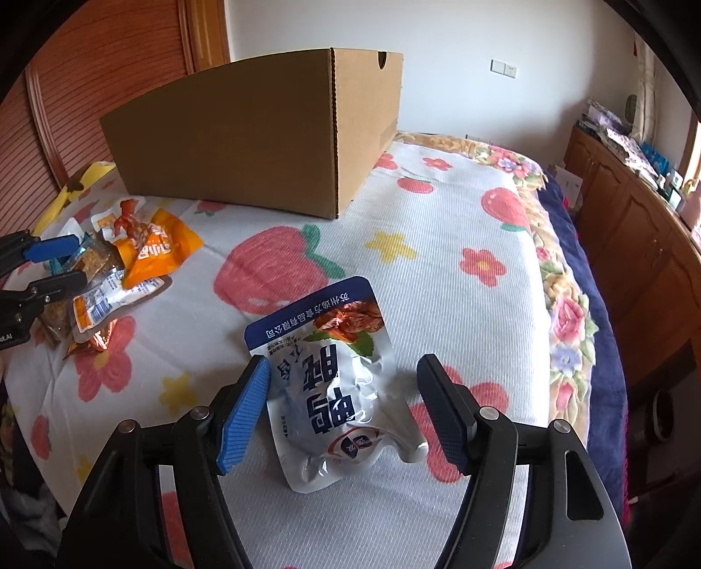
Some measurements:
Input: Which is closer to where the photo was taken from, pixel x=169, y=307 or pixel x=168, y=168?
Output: pixel x=169, y=307
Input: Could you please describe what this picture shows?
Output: A black gripper with blue pads is positioned around a shiny packaged snack on a fruit-and-flower-print cloth, with more packets, another gripper and a cardboard box nearby in a room with wooden furniture.
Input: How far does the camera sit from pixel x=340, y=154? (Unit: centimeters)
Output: 15.6 centimetres
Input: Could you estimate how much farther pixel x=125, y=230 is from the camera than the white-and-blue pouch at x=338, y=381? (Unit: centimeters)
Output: 8.1 centimetres
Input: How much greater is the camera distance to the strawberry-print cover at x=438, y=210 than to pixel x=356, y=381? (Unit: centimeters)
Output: 10.5 centimetres
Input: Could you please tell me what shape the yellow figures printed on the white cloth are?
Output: They are shaped like five-pointed stars.
